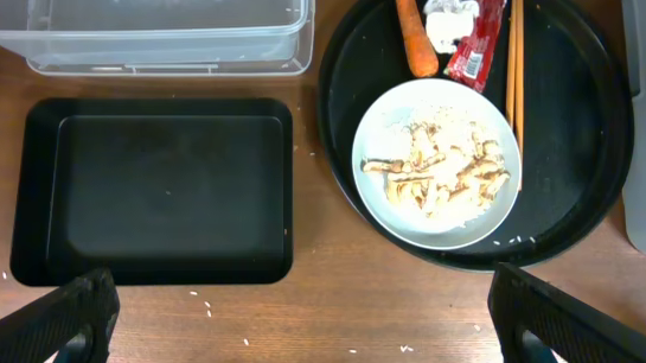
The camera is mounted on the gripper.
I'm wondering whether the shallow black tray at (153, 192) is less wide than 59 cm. yes
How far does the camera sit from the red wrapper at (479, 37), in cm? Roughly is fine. Maybe 45 cm.
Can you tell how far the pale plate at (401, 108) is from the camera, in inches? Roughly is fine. Roughly 17 in from the viewpoint.
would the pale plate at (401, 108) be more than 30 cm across no
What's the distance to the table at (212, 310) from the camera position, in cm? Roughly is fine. The depth is 40 cm.
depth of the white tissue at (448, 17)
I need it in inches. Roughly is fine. The depth is 17 in.
